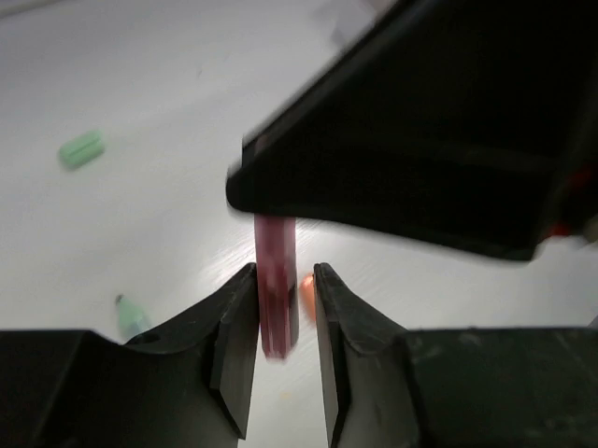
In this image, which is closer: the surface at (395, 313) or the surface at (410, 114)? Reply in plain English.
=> Weighing the surface at (395, 313) against the surface at (410, 114) for camera distance, the nearer is the surface at (410, 114).
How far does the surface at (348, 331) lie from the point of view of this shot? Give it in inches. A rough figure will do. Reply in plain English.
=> The surface at (348, 331) has a depth from the camera of 3 in.
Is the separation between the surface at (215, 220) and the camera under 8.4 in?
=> no
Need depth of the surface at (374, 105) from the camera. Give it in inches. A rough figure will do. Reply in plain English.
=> From the viewpoint of this photo, the surface at (374, 105) is 3 in away.
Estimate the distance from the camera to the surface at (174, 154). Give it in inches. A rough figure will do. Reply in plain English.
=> The surface at (174, 154) lies at roughly 16 in from the camera.
